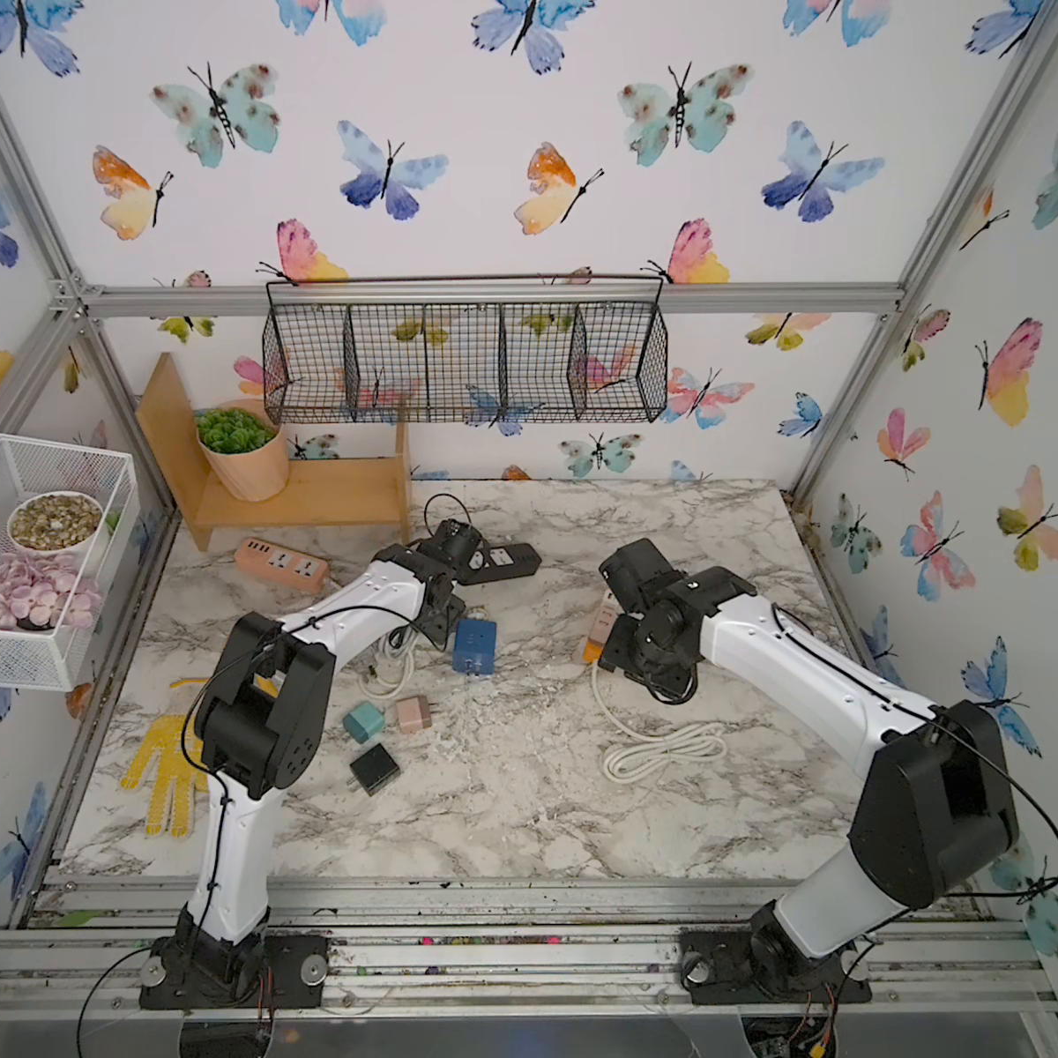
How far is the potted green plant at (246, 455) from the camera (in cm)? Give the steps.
Physical size ≈ 12.3 cm
Edges: (205, 455), (286, 455)
Size in the image = 286 - 205 = 81 px
Focal length ≈ 660 px
Distance from the camera = focal length × physical size / size in the image = 660 × 12.3 / 81 = 100.2 cm
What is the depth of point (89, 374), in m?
1.019
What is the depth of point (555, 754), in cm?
91.8
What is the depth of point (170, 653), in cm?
101.9
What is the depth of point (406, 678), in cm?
97.7
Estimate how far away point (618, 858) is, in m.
0.836
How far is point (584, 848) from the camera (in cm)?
84.3
